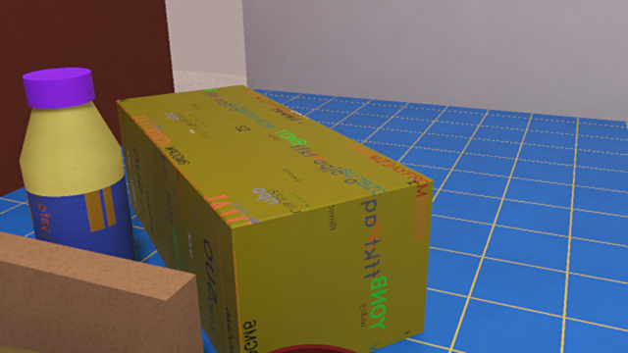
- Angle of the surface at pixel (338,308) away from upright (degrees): 0 deg
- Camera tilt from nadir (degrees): 69 deg
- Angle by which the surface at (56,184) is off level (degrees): 90 deg
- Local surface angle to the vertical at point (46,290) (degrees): 0 deg
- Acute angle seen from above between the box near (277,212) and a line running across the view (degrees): 62 deg
